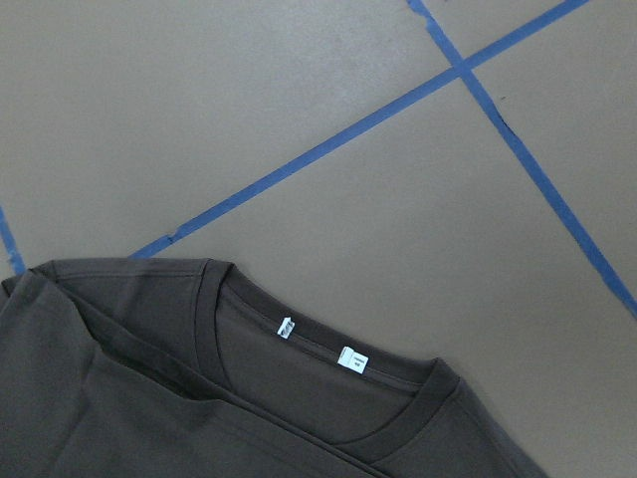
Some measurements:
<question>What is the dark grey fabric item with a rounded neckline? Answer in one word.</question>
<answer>Shirt</answer>
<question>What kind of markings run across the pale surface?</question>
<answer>Straight blue lines that look like strips of tape cross the surface, with two of them intersecting near the top right.</answer>
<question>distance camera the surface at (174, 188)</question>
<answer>14.9 in</answer>
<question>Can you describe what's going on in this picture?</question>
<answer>A dark grey shirt lies partly folded over on a plain greyish-beige surface, with two small white tags showing inside its neckline. Blue lines that look like tape cross the surface around it, and the rest of the area is empty.</answer>
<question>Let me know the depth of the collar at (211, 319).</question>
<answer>13.8 in</answer>
